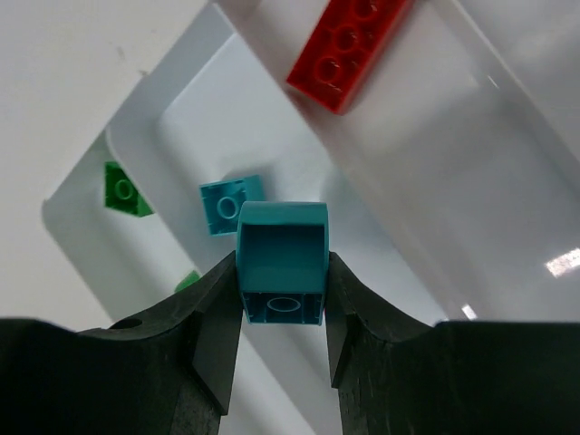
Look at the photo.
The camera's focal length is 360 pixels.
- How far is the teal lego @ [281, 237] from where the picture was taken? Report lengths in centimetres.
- 12.7 cm.
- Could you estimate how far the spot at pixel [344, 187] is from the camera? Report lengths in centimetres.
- 20.3 cm.
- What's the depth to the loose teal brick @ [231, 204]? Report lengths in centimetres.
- 20.7 cm.
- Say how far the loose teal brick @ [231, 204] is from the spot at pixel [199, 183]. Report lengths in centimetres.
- 4.0 cm.
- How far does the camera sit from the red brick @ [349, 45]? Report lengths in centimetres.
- 17.1 cm.
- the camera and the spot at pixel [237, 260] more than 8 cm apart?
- Yes.
